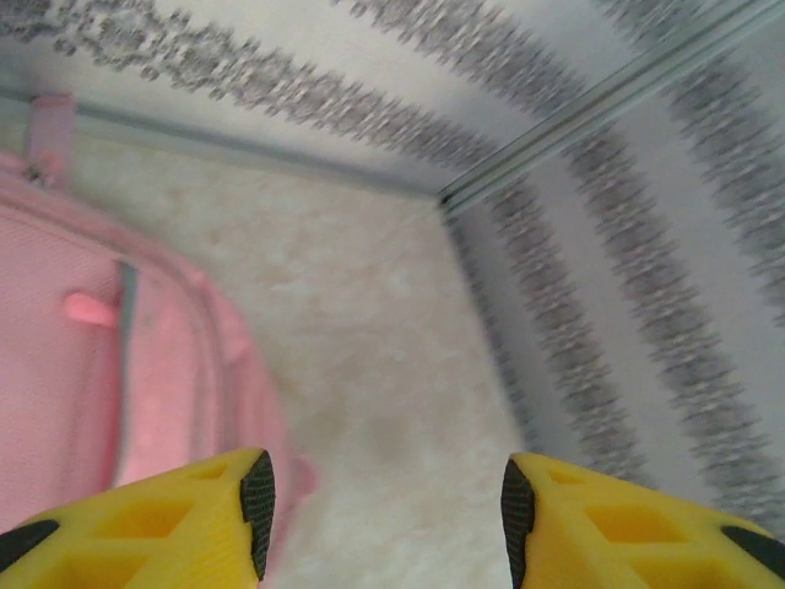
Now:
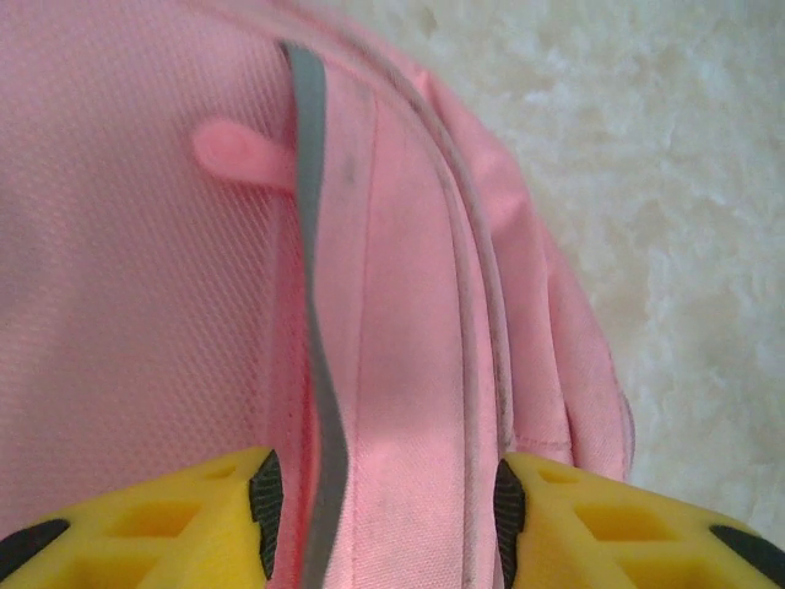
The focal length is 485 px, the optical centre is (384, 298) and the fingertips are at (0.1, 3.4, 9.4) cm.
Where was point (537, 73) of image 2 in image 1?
[283, 273]
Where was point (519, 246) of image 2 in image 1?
[243, 367]
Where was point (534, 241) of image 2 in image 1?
[249, 365]
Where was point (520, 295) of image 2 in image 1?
[241, 394]
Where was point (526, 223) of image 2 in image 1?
[247, 356]
